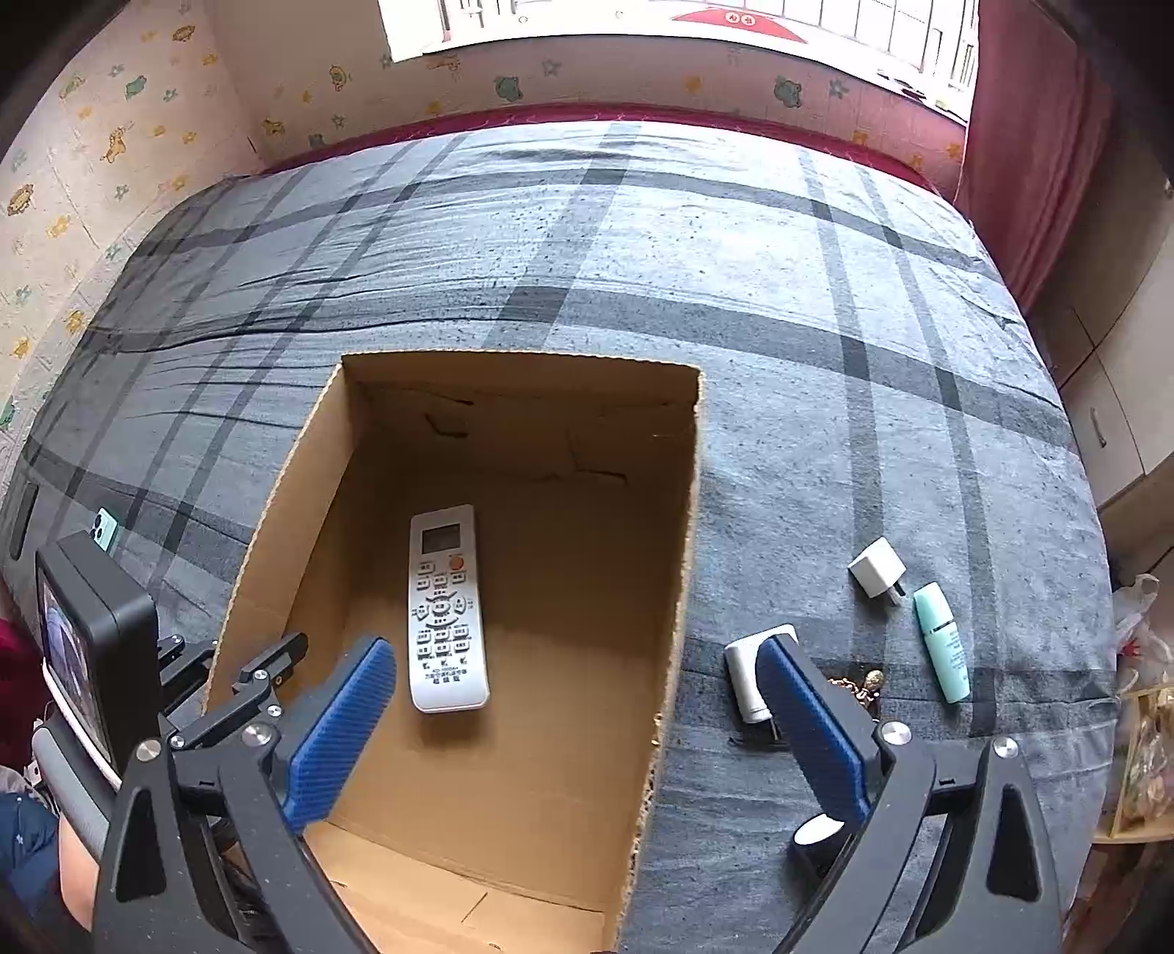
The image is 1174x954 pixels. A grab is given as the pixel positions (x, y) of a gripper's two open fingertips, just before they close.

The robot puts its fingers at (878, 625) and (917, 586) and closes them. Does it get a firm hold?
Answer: No

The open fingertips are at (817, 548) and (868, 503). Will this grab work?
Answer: No

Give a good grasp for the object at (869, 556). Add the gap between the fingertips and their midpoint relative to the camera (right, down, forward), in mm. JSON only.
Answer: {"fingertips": [[847, 602], [901, 542]], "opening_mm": 70, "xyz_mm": [206, 42, 261]}

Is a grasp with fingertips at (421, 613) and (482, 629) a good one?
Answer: No

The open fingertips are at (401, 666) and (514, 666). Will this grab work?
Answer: Yes

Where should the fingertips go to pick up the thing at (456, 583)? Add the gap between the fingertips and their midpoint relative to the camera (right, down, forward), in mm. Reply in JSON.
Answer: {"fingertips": [[401, 613], [501, 598]], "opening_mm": 70, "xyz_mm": [-82, 62, 276]}

